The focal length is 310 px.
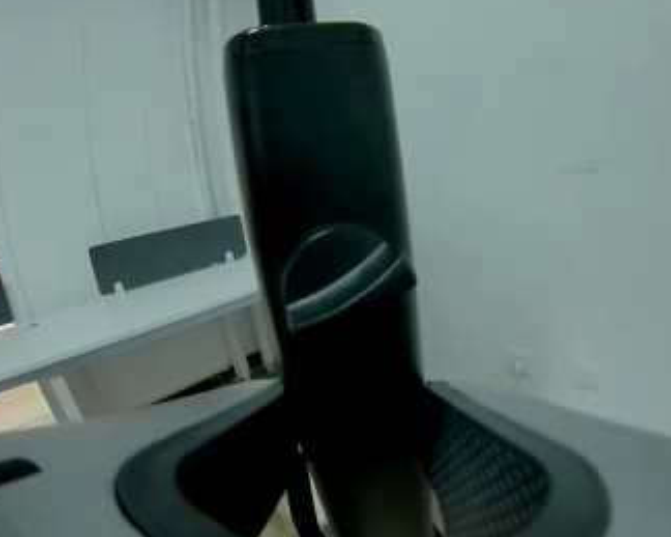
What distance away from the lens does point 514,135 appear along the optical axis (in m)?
0.830

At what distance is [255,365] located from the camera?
6.681 ft

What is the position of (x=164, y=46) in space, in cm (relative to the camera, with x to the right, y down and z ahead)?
(-99.2, -122.2, 139.9)

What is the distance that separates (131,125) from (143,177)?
286mm

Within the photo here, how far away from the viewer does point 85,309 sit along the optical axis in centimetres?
119.7

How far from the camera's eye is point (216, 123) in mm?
1661

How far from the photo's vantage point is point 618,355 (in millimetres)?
759

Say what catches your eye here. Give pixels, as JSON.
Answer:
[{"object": "knob", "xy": [319, 270]}]

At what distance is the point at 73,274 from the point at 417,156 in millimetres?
1689

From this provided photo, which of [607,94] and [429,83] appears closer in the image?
[607,94]

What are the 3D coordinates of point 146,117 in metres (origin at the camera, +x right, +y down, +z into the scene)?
(-1.032, -0.785, 1.430)

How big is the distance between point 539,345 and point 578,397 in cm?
24.1

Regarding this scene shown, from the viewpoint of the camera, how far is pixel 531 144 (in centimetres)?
80.2

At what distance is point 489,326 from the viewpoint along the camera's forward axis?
1.094 metres

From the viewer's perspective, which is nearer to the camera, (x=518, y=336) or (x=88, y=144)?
(x=518, y=336)

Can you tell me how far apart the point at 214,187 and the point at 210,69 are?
0.721 meters

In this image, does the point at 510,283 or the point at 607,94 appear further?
the point at 510,283

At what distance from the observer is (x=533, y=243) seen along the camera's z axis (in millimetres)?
892
